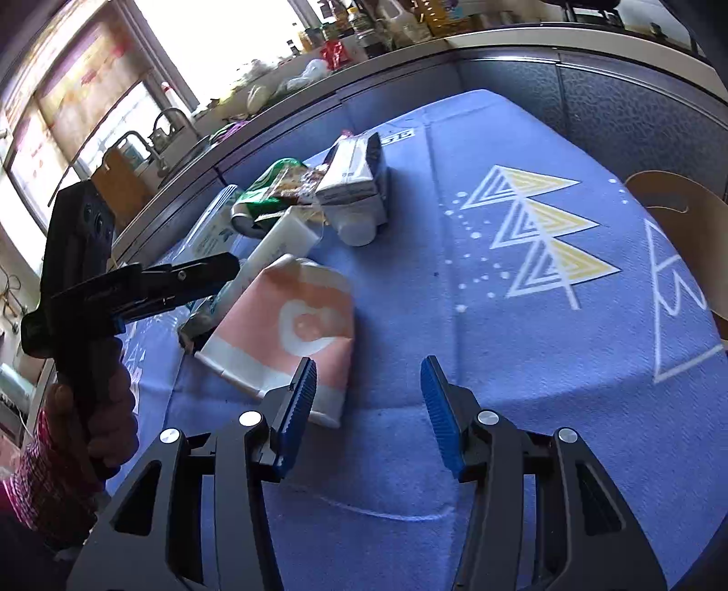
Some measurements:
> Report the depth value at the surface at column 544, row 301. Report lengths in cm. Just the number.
12.7
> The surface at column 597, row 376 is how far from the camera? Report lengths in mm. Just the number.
94
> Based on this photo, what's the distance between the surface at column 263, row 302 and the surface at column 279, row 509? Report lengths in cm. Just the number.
12.6
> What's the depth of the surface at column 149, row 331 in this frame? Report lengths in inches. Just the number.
13.6
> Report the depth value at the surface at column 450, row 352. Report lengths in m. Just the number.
0.140
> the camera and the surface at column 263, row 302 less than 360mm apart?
yes
